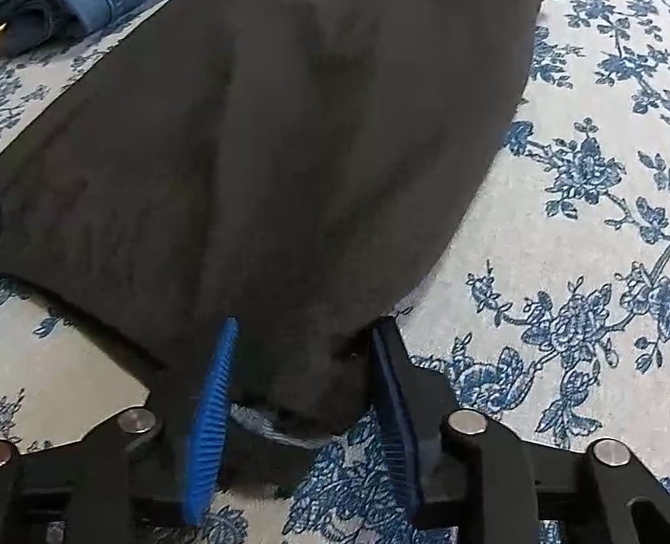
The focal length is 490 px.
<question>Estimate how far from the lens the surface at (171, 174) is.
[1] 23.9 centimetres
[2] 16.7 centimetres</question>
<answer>2</answer>
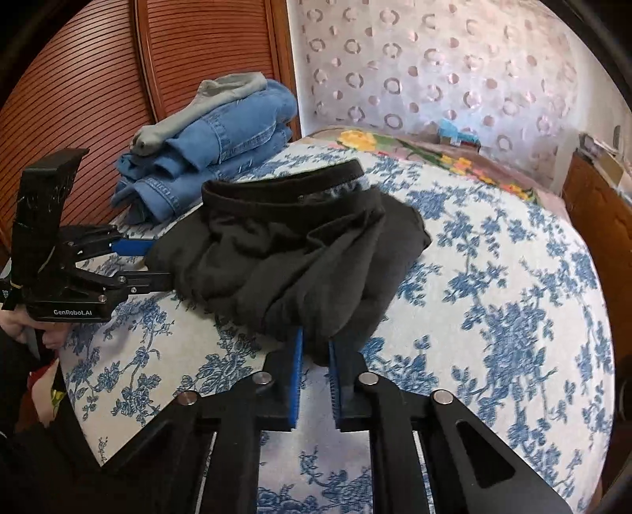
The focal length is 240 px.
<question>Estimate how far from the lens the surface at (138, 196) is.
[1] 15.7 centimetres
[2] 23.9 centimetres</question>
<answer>2</answer>
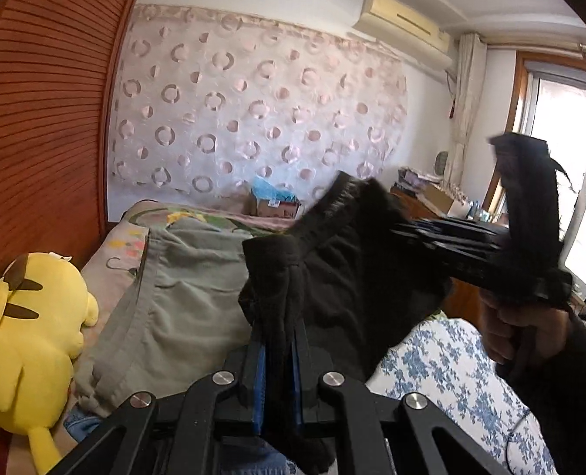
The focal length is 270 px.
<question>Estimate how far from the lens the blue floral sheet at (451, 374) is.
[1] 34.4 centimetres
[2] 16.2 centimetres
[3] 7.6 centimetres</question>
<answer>1</answer>
